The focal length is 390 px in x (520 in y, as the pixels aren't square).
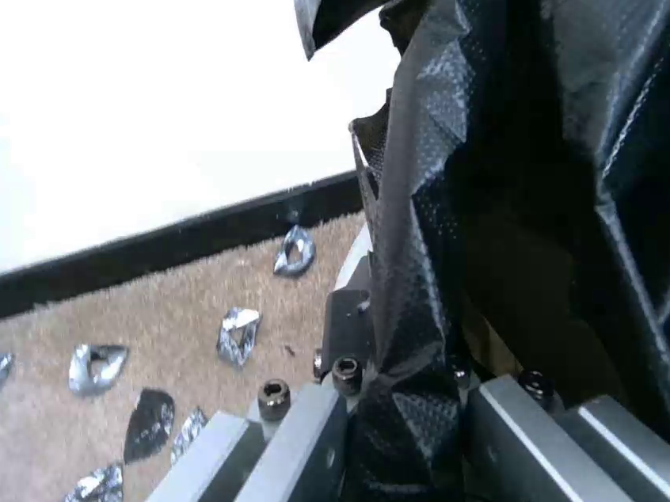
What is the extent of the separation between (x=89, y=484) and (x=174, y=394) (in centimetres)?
10.1

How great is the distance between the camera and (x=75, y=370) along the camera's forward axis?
1.582 ft

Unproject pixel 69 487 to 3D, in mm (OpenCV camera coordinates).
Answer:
(-274, 184, 412)

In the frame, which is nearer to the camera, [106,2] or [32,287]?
[106,2]

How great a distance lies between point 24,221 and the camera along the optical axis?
0.47 m

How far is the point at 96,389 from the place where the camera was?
0.47 m

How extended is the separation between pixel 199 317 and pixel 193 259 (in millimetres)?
73

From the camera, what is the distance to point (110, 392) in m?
0.46

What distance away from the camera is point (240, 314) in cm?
49.4

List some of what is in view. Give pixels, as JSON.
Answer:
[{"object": "film", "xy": [416, 277]}]

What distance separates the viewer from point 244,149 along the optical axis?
0.48 m

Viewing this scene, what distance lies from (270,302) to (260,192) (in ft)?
0.36

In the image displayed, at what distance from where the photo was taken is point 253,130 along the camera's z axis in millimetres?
466

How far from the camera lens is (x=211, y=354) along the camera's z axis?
18.60 inches

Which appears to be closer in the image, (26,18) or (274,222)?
(26,18)

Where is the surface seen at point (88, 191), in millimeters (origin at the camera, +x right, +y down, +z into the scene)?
(-288, -52, 464)

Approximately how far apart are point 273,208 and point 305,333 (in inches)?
5.51
